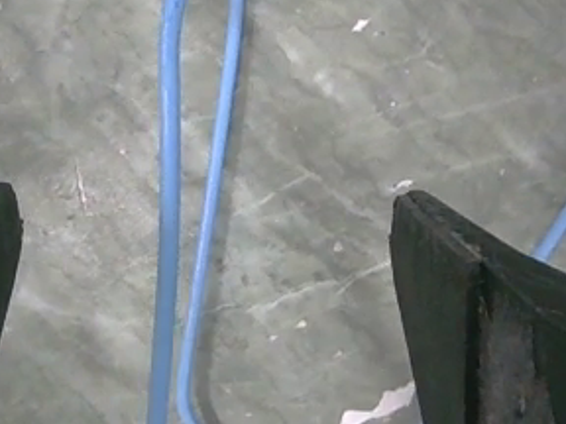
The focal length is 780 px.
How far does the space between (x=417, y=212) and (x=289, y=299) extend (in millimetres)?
98

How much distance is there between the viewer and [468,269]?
0.110 meters

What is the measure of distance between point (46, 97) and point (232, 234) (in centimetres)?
7.2

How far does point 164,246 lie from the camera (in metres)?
0.235

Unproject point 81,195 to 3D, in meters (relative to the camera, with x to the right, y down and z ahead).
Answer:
(-0.062, -0.005, 0.236)

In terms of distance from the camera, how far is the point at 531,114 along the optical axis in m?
0.216

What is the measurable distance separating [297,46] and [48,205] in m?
0.092

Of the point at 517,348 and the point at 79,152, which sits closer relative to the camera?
the point at 517,348

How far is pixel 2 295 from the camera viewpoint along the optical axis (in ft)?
0.484

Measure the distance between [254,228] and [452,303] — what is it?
0.118 metres

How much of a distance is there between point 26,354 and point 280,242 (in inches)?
3.48

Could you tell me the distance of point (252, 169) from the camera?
0.750 ft

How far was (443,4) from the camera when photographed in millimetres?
216

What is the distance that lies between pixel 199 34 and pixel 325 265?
7.8 cm

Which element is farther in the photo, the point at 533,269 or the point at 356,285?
the point at 356,285

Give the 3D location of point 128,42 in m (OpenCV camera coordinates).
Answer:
(-0.047, -0.052, 0.229)

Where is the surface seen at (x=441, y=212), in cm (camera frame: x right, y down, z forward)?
(2.6, 0.0, 12.9)

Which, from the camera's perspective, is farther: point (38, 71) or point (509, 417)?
point (38, 71)

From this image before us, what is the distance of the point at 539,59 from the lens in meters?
0.214

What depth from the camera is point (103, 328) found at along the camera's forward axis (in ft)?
0.790

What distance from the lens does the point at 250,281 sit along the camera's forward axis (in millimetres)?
233
